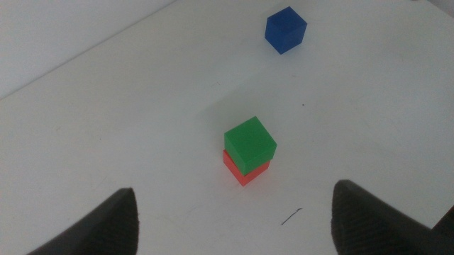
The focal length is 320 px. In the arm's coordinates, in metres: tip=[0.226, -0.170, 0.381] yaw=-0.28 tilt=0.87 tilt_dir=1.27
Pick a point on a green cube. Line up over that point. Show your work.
Green cube: pixel (250, 144)
Where the gripper would land: below the image
Error right in the image: about 0.026 m
Error up in the image: about 0.145 m
Image right, in the arm's axes = (cos(yaw), sin(yaw)) = (cos(-0.28), sin(-0.28)) = (0.961, -0.276)
Image up, in the arm's axes = (-sin(yaw), cos(yaw)) = (0.276, 0.961)
Move = error right * image right + error up * image up = 0.026 * (0.961, -0.276) + 0.145 * (0.276, 0.961) = (0.065, 0.132) m
Goal = tip + move = (0.226, -0.170) + (0.065, 0.132) = (0.291, -0.038) m
Length of the move = sqrt(0.065^2 + 0.132^2) = 0.147 m
Lined up already (within 0.02 m)? 0.147 >= 0.02, so no
